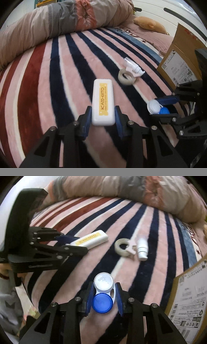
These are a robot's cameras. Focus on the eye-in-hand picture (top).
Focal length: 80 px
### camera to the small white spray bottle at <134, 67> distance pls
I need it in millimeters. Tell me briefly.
Depth: 180 mm.

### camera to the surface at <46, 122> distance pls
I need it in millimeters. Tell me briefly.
Depth: 101 mm.

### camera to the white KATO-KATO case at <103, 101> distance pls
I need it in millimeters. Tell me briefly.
Depth: 121 mm.

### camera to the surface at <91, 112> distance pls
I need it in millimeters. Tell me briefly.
Depth: 112 mm.

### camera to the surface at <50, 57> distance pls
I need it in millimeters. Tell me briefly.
Depth: 205 mm.

